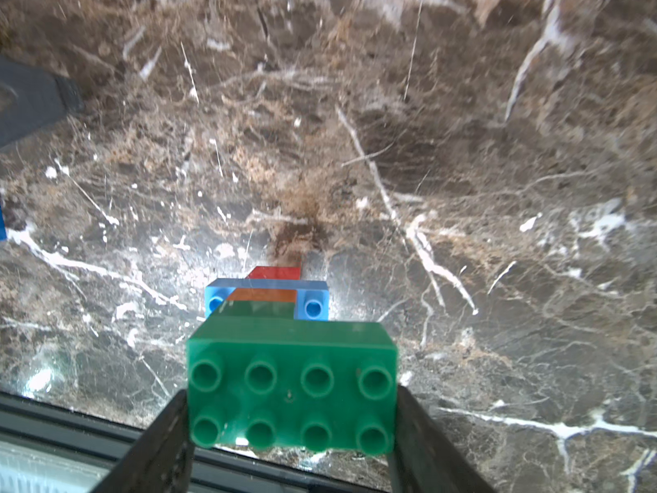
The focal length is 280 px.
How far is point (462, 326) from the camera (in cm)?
21.4
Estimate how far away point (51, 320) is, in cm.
25.2
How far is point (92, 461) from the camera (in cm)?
28.7
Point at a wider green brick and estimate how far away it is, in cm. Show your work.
Location: (291, 382)
Edges: (189, 379), (395, 389)
Size in pixels = sqrt((395 - 189)^2 + (389 - 379)^2) = 206 px
Physical size ≈ 6.1 cm
Distance = focal length * physical size / size in pixels = 280 * 6.1 / 206 = 8.3 cm
